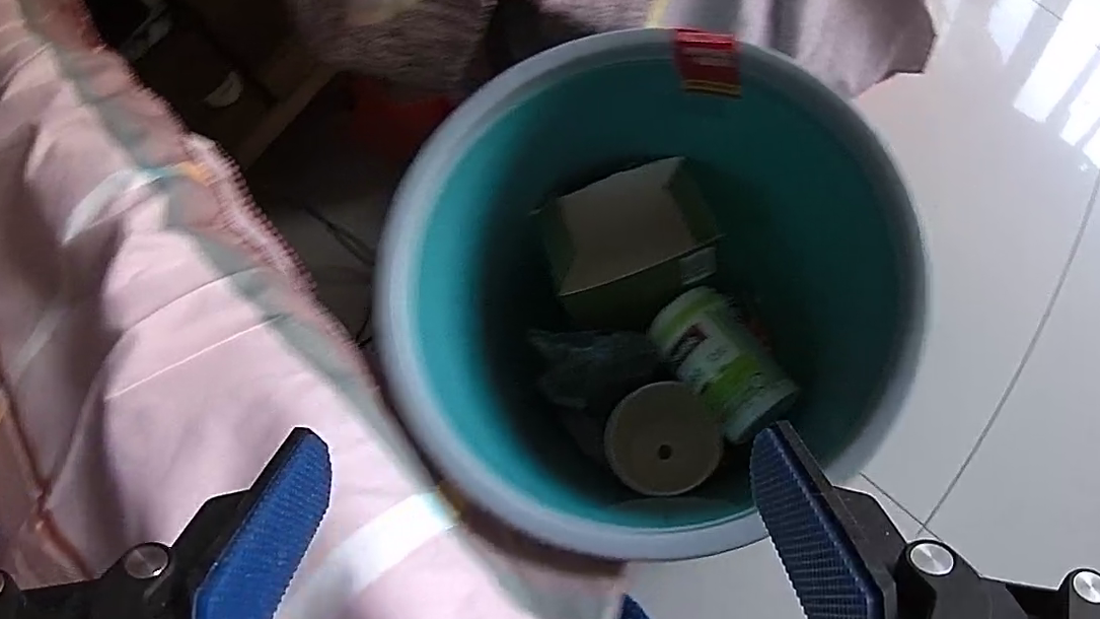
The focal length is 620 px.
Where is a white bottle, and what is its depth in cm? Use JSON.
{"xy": [719, 353], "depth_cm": 34.9}
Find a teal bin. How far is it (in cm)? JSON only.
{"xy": [845, 246], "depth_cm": 28.4}
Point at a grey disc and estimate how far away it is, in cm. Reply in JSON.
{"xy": [661, 436], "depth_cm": 37.8}
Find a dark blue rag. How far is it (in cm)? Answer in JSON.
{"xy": [585, 363], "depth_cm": 38.0}
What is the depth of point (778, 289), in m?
0.37
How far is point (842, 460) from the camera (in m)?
0.20
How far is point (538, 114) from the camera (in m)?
0.31
